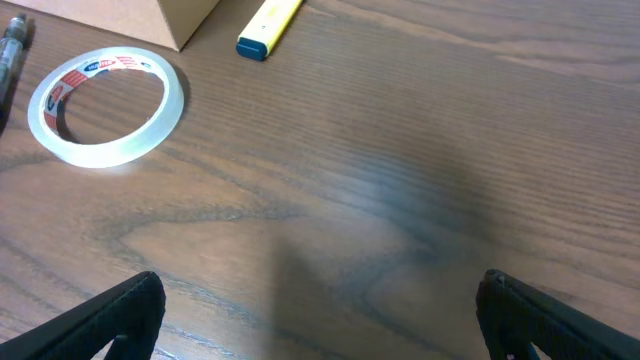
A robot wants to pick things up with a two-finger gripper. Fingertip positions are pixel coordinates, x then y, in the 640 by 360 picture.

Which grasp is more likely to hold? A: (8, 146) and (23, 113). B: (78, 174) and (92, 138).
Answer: B

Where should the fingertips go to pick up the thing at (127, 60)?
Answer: [[22, 152], [76, 123]]

